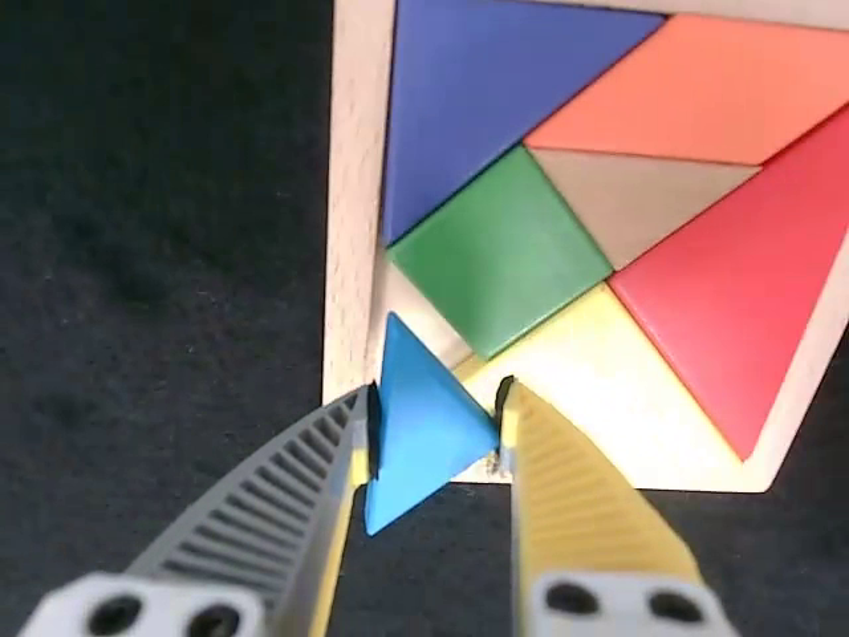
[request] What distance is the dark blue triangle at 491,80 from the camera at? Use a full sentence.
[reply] From where the picture was taken, the dark blue triangle at 491,80 is about 0.113 metres away.
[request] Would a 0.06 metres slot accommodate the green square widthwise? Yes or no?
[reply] Yes
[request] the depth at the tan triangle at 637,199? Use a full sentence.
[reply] The tan triangle at 637,199 lies at roughly 0.126 metres from the camera.
